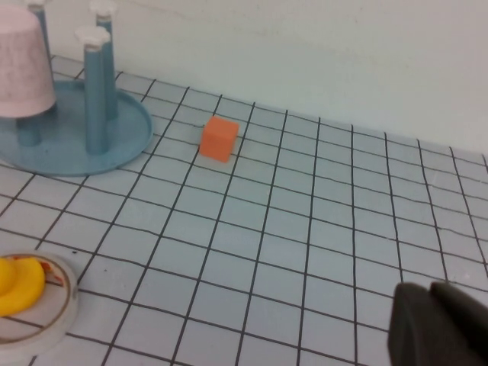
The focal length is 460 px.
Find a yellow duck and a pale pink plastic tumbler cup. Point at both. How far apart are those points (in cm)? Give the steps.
Yellow duck: pixel (23, 277), depth ≈ 35.5 cm
Pale pink plastic tumbler cup: pixel (26, 79), depth ≈ 43.1 cm
Difference in the image plane ≈ 17.3 cm
Depth difference = 43.1 - 35.5 = 7.6 cm
Straight-line distance = sqrt(difference in the image plane^2 + depth difference^2) = sqrt(17.3^2 + 7.6^2) = 18.9 cm
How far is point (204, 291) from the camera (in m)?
0.41
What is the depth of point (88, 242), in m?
0.42
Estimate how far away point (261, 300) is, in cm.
41.4
